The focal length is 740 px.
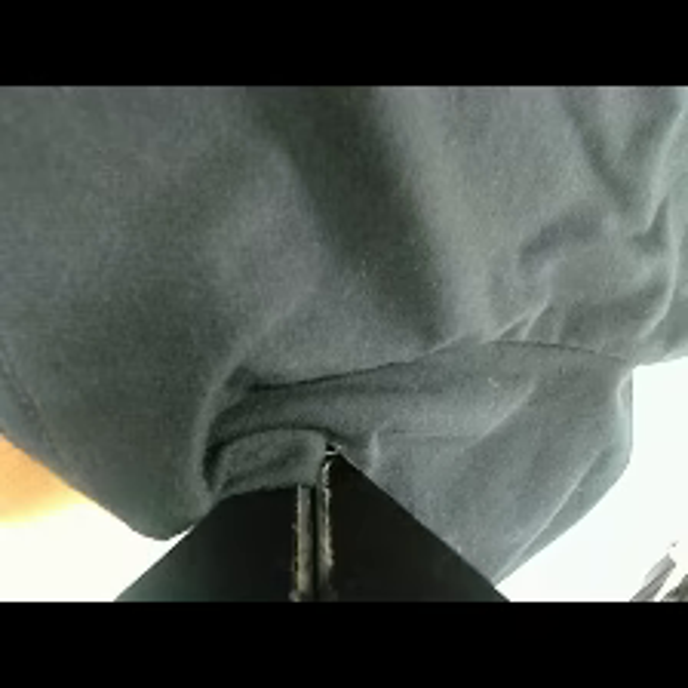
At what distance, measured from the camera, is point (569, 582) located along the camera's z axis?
42.3cm
